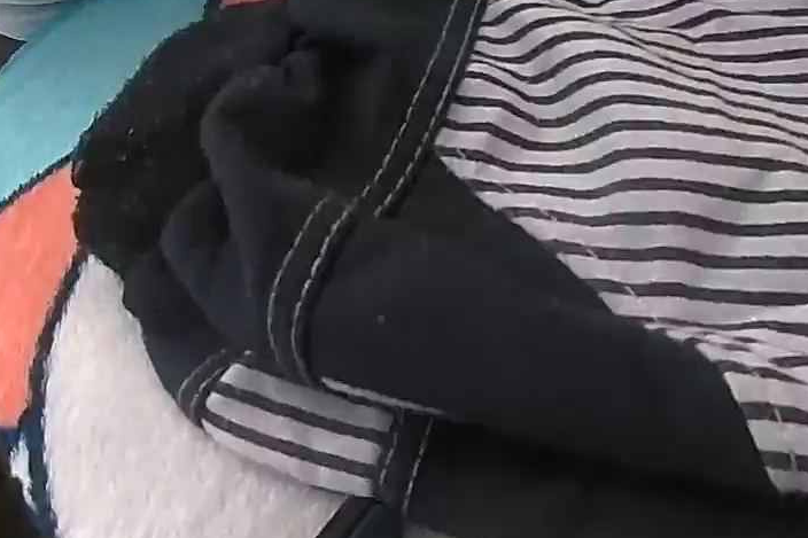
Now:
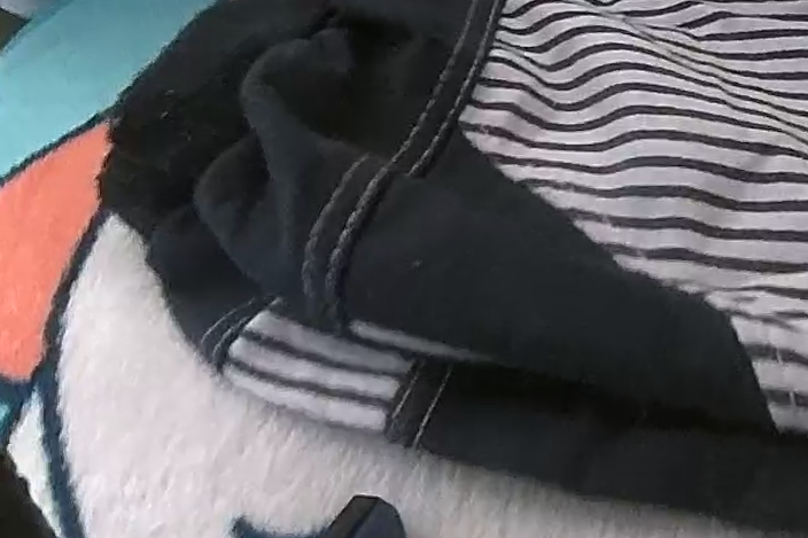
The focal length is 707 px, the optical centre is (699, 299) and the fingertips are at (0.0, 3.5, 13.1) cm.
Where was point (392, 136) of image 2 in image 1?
[362, 167]
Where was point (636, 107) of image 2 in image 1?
[624, 122]
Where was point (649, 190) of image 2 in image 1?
[638, 217]
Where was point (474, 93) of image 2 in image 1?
[450, 114]
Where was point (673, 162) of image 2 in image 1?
[663, 184]
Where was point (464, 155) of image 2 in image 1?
[440, 183]
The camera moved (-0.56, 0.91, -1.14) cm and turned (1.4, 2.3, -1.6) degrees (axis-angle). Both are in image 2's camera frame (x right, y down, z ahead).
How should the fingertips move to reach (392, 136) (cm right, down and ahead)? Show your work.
In image 1: (362, 167)
Lens distortion: noticeable, but triangulation still works here
Corrected for the turn = (362, 167) rotated by (-1.4, -2.3, 1.6) degrees = (332, 172)
Disparity in x = 332 − 392 = -60 px
Pixels from centre = 332 − 699 = -367 px
Depth = (focal length × move right − pixels from centre × move ahead) ÷ disparity = (707 × (-0.56) − (-367) × (-1.14)) ÷ (-60) = (-395.92 − 418.38) ÷ (-60) = -814.3 ÷ (-60) = 13.6 cm
Right of the camera ≈ -6.5 cm
Down from the camera ≈ -3.4 cm
From the fingertips = (right, down, depth) − fingertips = (-6.5, -3.4, 13.6) − (0.0, 3.5, 13.1) = (-6.5, -6.9, 0.5) cm
Is that point where the fingertips would close? no
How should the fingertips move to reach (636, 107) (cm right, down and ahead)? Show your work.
In image 1: (624, 122)
Lens distortion: small
Corrected for the turn = (624, 122) rotated by (-1.4, -2.3, 1.6) degrees = (600, 137)
Disparity in x = 600 − 636 = -36 px
Pixels from centre = 600 − 699 = -99 px
Depth = (focal length × move right − pixels from centre × move ahead) ÷ disparity = (707 × (-0.56) − (-99) × (-1.14)) ÷ (-36) = (-395.92 − 112.86) ÷ (-36) = -508.78 ÷ (-36) = 14.1 cm
Right of the camera = (x − centre x) × depth ÷ focal length = (636 − 699) × 14.1 ÷ 707 = -1.3 cm
Down from the camera = (y − centre y) × depth ÷ focal length = (107 − 299) × 14.1 ÷ 707 = -3.8 cm
From the fingertips = (right, down, depth) − fingertips = (-1.3, -3.8, 14.1) − (0.0, 3.5, 13.1) = (-1.3, -7.3, 1.0) cm
Is that point where the fingertips would close? no
